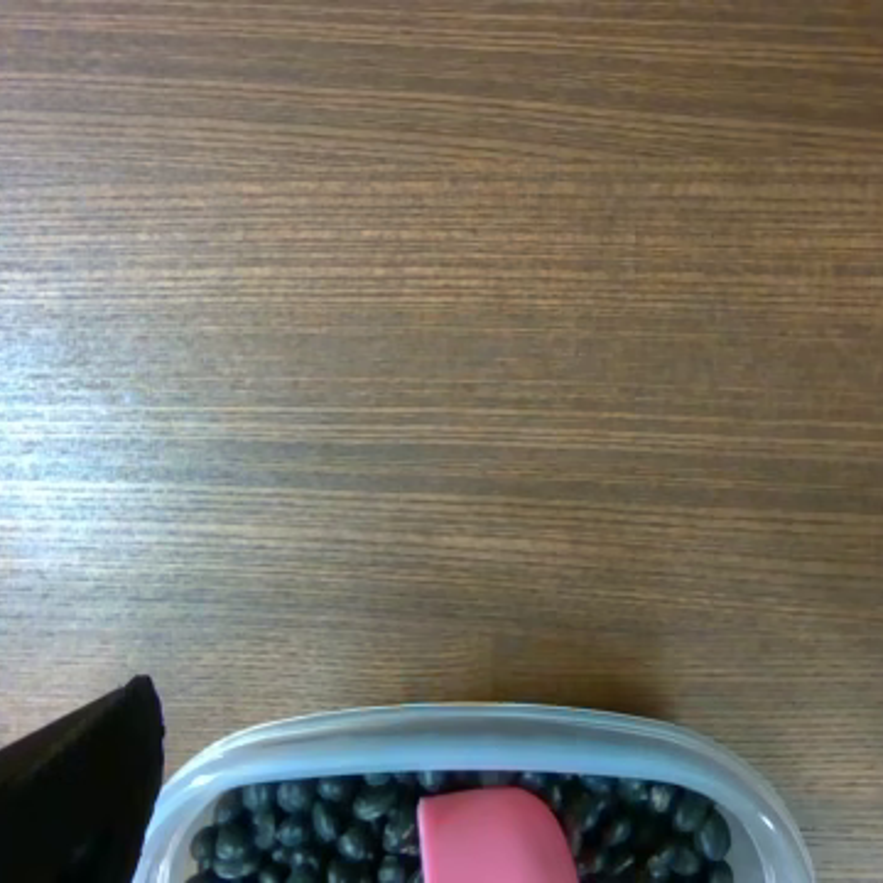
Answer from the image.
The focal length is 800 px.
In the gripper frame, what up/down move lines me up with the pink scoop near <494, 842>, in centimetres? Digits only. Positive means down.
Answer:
9.3
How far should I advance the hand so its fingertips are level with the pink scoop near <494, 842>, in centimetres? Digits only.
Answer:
5.9
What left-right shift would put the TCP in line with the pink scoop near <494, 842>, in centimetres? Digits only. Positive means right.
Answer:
-1.3
